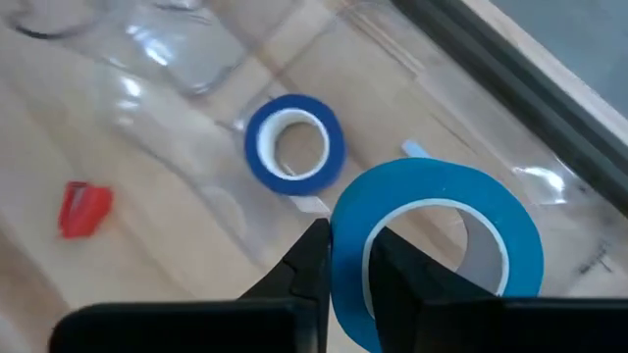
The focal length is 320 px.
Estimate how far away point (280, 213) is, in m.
0.218
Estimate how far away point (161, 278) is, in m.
0.225
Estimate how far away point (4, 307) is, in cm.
23.8
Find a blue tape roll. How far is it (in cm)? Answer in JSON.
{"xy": [290, 109], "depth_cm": 19.2}
